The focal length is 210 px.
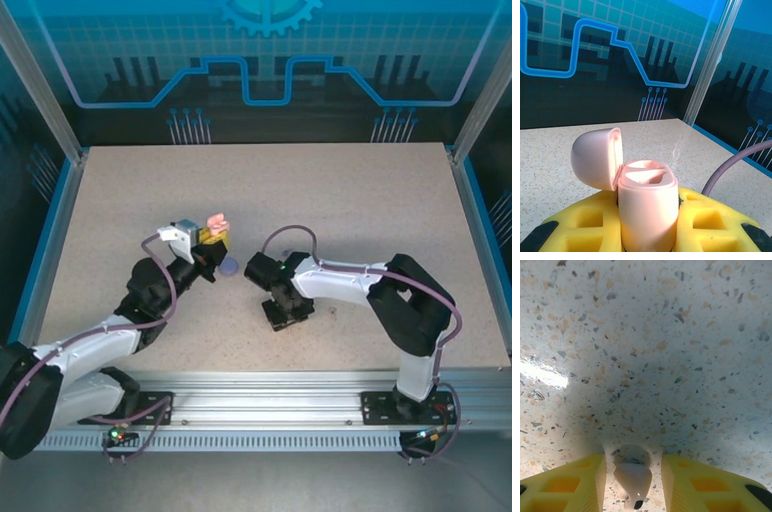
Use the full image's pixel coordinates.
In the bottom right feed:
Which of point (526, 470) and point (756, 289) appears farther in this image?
point (526, 470)

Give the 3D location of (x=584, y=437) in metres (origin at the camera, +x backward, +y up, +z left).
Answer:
(-0.085, -0.022, 0.026)

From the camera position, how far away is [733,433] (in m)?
0.088

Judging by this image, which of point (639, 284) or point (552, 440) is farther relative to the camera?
point (552, 440)

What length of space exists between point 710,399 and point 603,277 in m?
0.057

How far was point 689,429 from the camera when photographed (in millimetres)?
86

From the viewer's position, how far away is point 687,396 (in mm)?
80

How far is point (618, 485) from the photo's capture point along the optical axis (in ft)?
0.322

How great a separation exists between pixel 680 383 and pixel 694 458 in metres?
0.038

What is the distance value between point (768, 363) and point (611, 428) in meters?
0.064

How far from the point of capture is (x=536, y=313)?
64 millimetres

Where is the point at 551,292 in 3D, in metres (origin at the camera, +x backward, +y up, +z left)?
(-0.062, 0.029, 0.030)

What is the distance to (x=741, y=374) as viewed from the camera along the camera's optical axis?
7.7 cm

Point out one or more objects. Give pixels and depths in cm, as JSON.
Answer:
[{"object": "pale pinkish earbud", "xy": [632, 477], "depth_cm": 8.3}]

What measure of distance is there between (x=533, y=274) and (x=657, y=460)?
0.084 meters

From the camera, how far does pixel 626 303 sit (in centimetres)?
6.5

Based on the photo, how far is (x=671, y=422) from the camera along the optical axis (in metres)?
0.084
